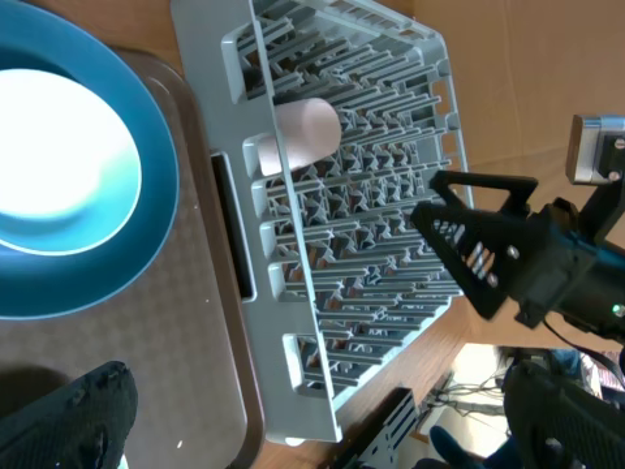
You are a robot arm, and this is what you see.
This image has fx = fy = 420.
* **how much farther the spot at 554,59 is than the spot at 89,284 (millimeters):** 451
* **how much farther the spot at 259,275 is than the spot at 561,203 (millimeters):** 116
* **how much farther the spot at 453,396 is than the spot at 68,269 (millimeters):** 2951
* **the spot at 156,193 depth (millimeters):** 345
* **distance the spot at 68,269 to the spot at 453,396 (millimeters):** 3445
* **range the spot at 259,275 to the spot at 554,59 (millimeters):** 691
